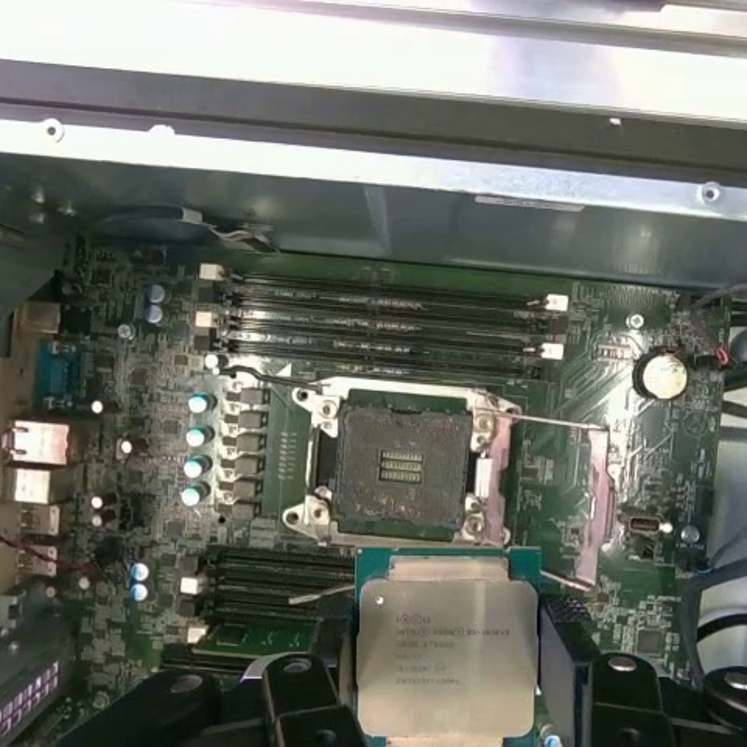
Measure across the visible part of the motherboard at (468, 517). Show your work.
Actual size ~ 29.1 cm
Edge pixels: (68, 492), (705, 532)
Size in the image = sqrt((705 - 68)**2 + (532 - 492)**2) = 638 px
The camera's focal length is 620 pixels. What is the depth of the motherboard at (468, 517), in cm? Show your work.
Distance = focal length * actual size / size in the image = 620 * 29.1 / 638 = 28.3 cm
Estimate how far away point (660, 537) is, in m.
0.285
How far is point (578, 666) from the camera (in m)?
0.113
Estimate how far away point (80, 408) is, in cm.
27.9
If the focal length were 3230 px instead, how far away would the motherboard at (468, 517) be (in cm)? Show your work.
Distance = focal length * actual size / size in the image = 3230 * 29.1 / 638 = 147.3 cm
